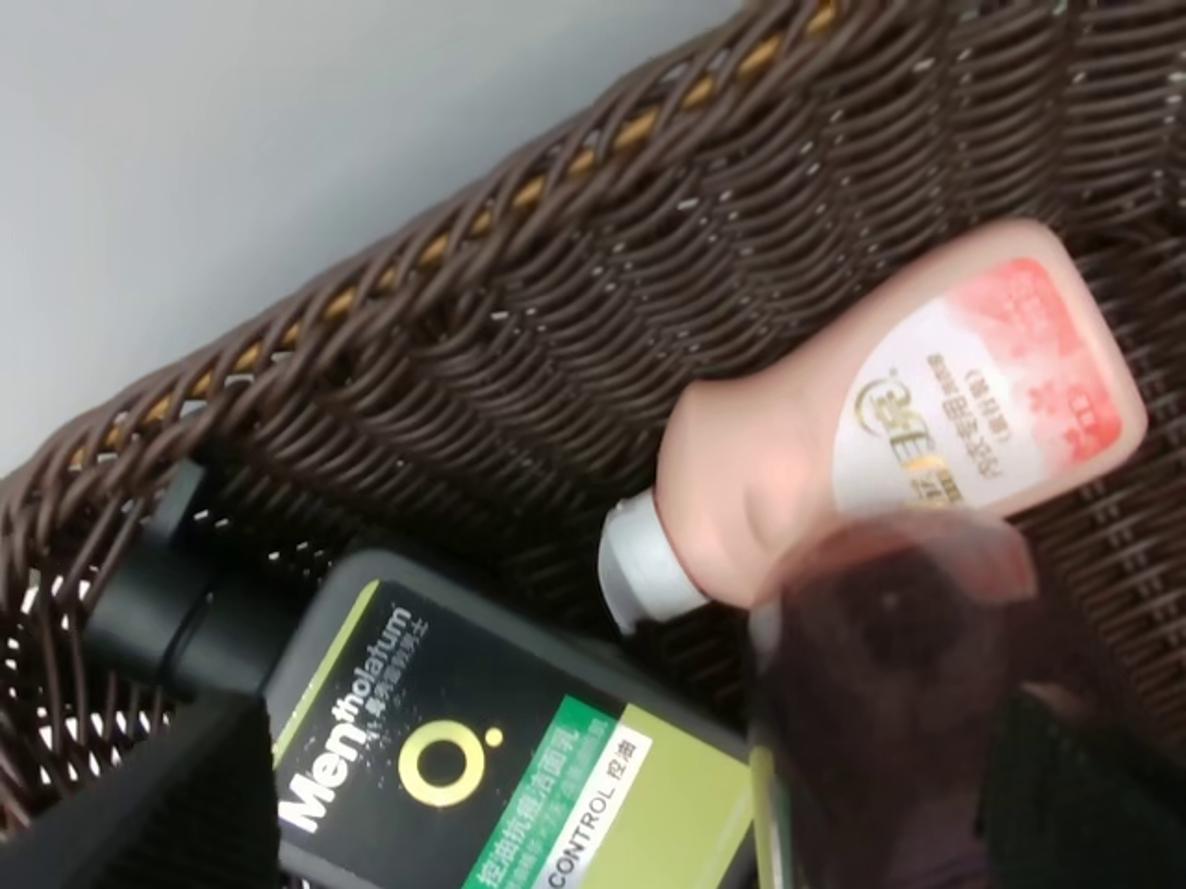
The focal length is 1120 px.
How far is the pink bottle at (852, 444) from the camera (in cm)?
22.1
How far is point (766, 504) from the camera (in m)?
0.229
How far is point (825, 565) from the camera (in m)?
0.210
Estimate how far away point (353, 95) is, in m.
0.264
